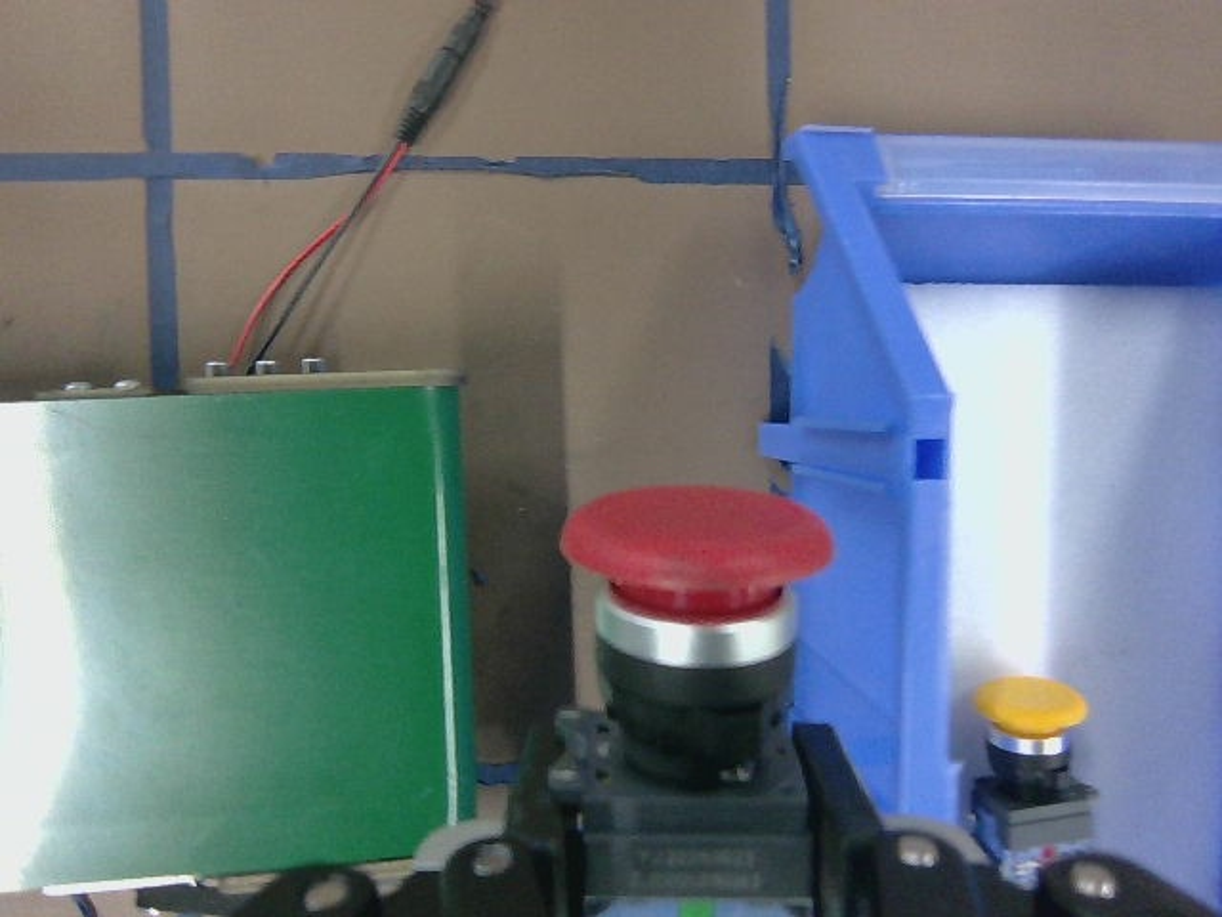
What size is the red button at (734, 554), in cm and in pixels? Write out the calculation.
Physical span ≈ 3.9 cm
Endpoints: (566, 554), (831, 554)
Span in the image = 831 − 566 = 265 px
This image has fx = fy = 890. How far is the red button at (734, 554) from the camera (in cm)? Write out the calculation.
Depth = focal length × physical span ÷ span in the image = 890 × 3.9 ÷ 265 = 13.1 cm
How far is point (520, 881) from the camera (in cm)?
10.7
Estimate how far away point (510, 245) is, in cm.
34.5
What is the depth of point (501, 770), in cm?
35.4
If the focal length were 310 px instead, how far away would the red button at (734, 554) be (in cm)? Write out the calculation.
Depth = focal length × physical span ÷ span in the image = 310 × 3.9 ÷ 265 = 4.6 cm
